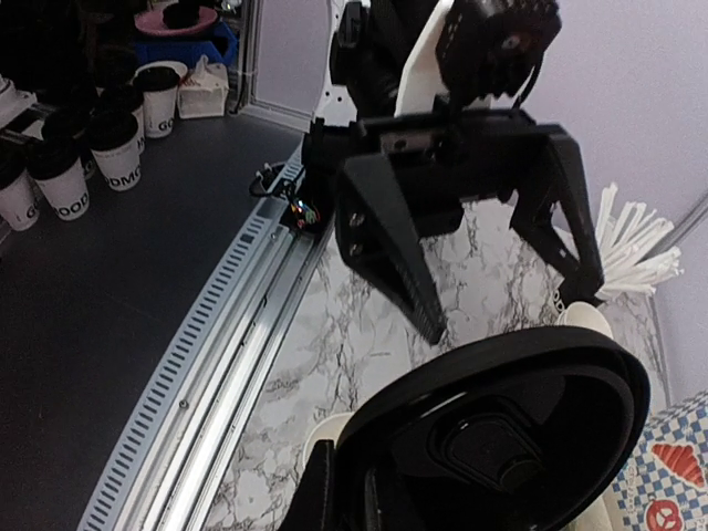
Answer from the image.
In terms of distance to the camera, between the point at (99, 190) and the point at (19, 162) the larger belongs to the point at (99, 190).
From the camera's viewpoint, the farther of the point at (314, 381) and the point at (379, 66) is the point at (314, 381).
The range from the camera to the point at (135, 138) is 51 cm.
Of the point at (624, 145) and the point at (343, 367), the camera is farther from the point at (624, 145).
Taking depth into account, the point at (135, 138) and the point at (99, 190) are 12 cm apart.
